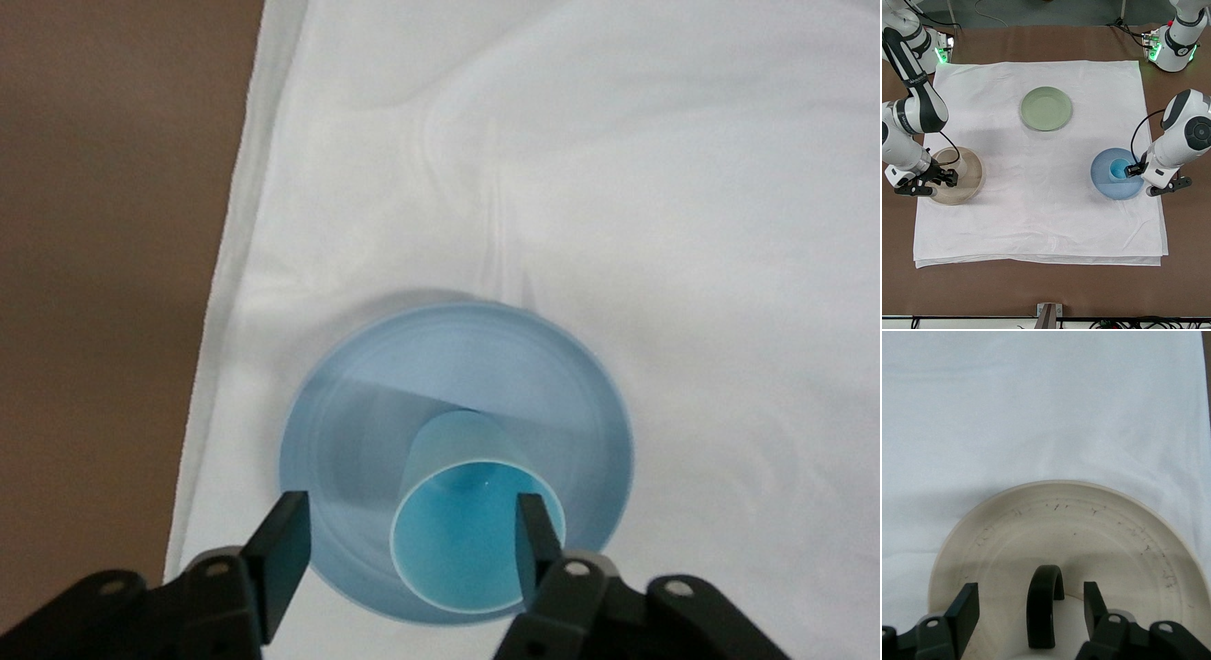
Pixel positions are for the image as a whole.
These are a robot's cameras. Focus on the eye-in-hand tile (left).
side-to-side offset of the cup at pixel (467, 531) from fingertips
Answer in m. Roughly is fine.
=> Seen from the wrist camera, the cup at pixel (467, 531) is offset from the fingertips by 0.02 meters to the right.
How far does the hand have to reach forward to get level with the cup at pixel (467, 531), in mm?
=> Ignoring sideways offset, the cup at pixel (467, 531) is ahead of the fingertips along the approach axis by 106 millimeters.
